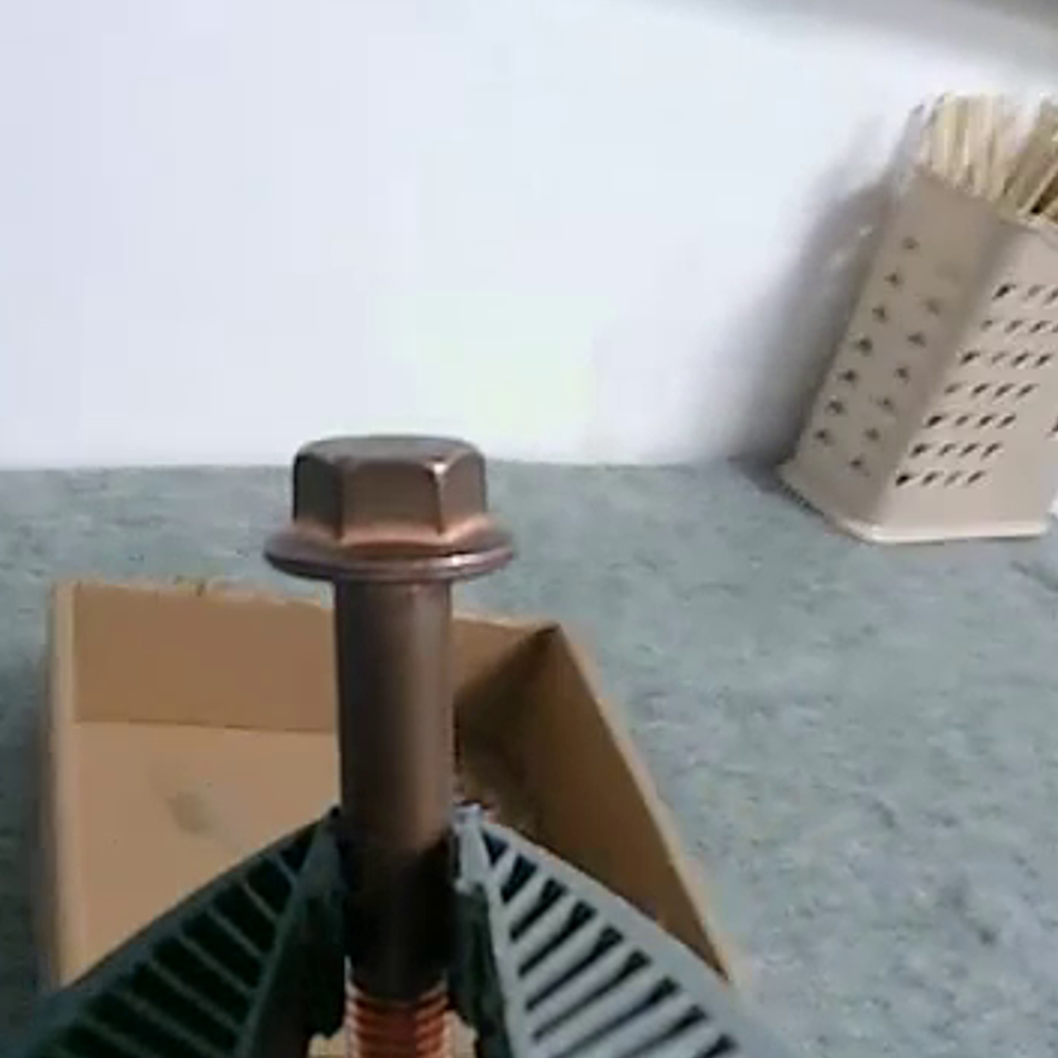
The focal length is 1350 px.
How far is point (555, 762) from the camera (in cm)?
40.6
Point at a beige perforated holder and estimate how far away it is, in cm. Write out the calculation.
Position in the image: (975, 361)
Edges: (895, 541), (1052, 228)
Span in pixels = sqrt((1052 - 895)**2 + (541 - 228)**2) = 350 px
Actual span ~ 15.5 cm
Distance from the camera = focal length * actual span / span in pixels = 1350 * 15.5 / 350 = 59.8 cm
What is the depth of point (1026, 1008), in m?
0.41
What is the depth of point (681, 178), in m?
0.56
